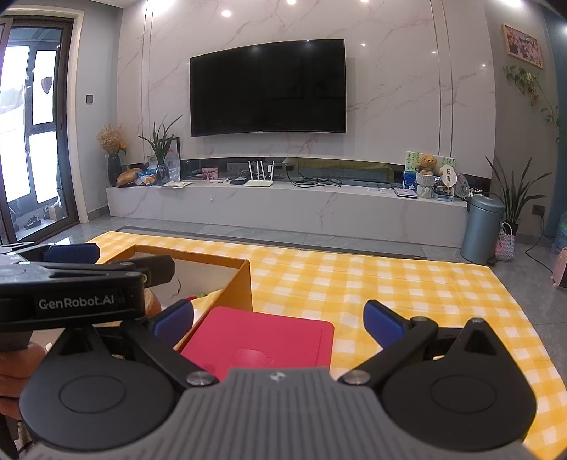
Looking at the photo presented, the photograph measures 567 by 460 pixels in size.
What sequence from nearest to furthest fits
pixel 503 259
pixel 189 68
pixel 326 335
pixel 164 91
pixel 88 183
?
pixel 326 335
pixel 503 259
pixel 189 68
pixel 164 91
pixel 88 183

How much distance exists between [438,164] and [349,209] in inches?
29.77

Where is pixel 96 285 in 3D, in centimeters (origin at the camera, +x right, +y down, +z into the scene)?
(-7.0, 1.8, 8.2)

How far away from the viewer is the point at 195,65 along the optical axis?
5.656 ft

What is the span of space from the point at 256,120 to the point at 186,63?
3.005 ft

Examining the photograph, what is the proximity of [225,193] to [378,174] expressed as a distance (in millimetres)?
1127

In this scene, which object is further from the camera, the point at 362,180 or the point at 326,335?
the point at 362,180

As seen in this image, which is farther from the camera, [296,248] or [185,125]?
[185,125]

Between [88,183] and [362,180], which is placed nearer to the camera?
[362,180]

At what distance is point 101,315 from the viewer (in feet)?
0.27

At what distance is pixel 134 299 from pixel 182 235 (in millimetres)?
1896

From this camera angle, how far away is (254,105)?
5.727 feet

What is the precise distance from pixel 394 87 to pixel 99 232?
2.66 m

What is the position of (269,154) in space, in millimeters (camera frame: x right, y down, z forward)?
(-86, -635, 1961)

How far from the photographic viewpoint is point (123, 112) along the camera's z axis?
2164 mm

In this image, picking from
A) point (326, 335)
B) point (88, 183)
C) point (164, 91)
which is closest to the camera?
point (326, 335)

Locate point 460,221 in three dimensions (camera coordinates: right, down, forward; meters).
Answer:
(1.202, -0.107, 1.483)

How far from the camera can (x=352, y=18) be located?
1380mm

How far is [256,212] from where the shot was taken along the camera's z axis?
1.89 metres

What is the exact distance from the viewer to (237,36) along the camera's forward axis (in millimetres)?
1640

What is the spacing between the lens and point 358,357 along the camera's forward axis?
32.1 centimetres

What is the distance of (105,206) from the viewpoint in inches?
96.69

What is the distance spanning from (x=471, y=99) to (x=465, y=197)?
74.1cm
